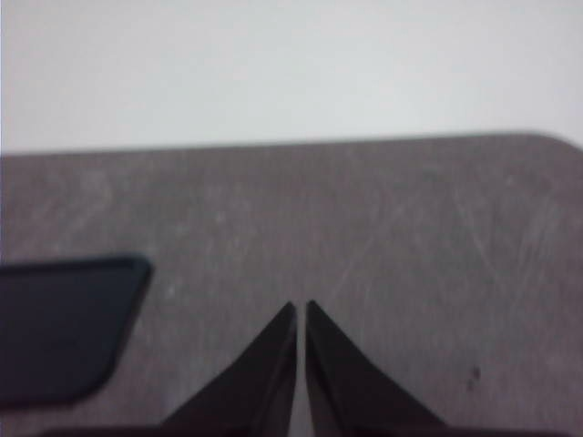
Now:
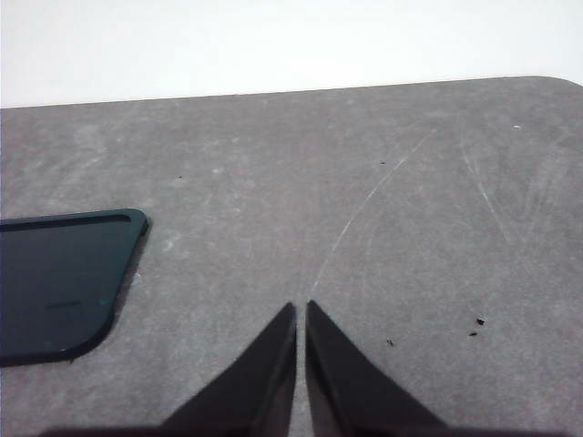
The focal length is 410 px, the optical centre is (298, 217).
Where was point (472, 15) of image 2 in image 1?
[463, 76]
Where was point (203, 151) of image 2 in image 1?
[207, 198]
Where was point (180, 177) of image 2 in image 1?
[184, 224]
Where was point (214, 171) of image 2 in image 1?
[217, 219]
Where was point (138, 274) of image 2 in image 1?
[140, 321]
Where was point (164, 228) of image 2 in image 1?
[166, 275]
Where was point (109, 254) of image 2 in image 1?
[112, 299]
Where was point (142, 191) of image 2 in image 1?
[146, 237]
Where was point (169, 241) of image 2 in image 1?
[171, 288]
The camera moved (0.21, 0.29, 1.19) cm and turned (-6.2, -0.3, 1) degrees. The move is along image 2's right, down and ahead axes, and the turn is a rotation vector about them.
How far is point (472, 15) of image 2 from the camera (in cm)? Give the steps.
Match in image 1: (463, 76)
Lens distortion: small
Without the rotation = (463, 76) rotated by (6.2, 0.3, -1) degrees = (470, 21)
Parallax in y = 21 − 15 = 6 px, too small to triangulate
Depth by eye ≈ 63.9 cm
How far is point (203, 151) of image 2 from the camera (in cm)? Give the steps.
Match in image 1: (207, 198)
Lens distortion: small
Without the rotation = (207, 198) rotated by (6.2, 0.3, -1) degrees = (208, 155)
Parallax in x = 208 − 203 = 5 px, too small to triangulate
Depth by eye ≈ 50.6 cm
